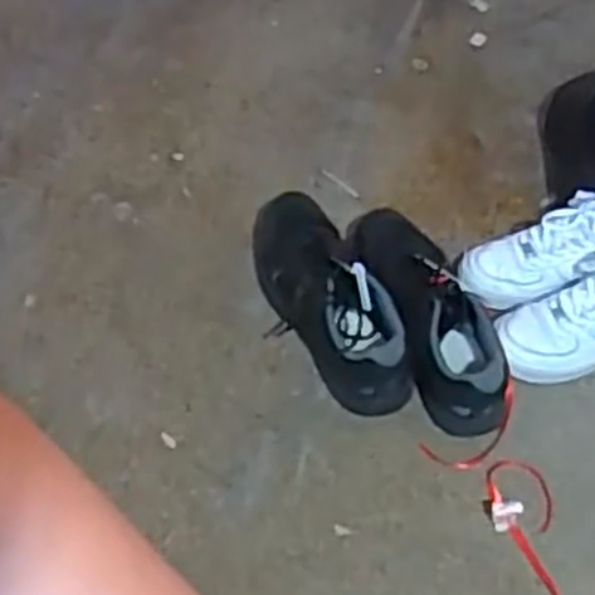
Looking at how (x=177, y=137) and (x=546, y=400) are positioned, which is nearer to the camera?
(x=546, y=400)

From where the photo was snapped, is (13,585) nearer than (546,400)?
Yes

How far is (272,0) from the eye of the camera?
151.8cm

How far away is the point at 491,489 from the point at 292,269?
33.0cm

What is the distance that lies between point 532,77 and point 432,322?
0.566 metres

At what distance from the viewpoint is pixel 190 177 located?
1301 mm

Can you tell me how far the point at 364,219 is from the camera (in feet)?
3.956

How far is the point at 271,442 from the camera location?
1084mm

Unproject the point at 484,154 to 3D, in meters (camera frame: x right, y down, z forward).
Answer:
(0.273, -0.209, 1.365)

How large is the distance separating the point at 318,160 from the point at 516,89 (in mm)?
360

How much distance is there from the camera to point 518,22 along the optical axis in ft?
4.960

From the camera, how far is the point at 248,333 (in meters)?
1.151

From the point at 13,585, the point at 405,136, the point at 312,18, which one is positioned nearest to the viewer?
the point at 13,585

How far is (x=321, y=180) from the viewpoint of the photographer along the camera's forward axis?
4.227 feet

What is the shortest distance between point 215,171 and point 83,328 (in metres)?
0.287

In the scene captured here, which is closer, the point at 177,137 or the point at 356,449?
the point at 356,449

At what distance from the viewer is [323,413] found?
3.615 ft

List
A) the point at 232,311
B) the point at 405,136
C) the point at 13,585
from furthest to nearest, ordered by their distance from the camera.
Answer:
the point at 405,136 > the point at 232,311 > the point at 13,585

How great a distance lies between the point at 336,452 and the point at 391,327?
15.0 cm

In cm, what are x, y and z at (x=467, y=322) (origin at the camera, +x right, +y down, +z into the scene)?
(19.2, 2.8, 107.3)

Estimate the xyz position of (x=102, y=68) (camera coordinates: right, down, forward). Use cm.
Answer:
(-29.2, -34.5, 143.7)

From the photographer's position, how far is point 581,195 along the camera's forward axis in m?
1.172

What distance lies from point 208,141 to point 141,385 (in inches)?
15.29
